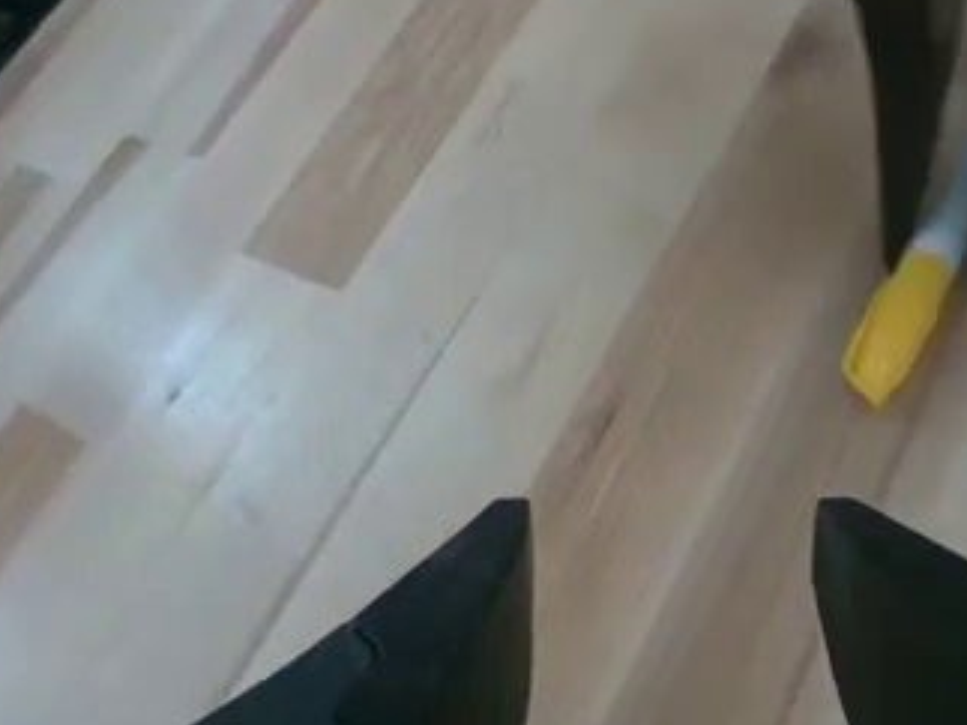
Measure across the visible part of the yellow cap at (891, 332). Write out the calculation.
Real size: about 3.7 cm
Edge pixels: (860, 392), (934, 255)
Size in the image = sqrt((934 - 860)^2 + (392 - 255)^2) = 156 px
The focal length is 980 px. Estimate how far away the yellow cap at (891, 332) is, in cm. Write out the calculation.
Distance = focal length * real size / size in the image = 980 * 3.7 / 156 = 23.2 cm
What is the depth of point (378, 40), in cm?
33.6
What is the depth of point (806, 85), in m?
0.269
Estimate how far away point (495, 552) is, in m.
0.089
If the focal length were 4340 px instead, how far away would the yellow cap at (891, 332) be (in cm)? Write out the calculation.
Distance = focal length * real size / size in the image = 4340 * 3.7 / 156 = 102.9 cm
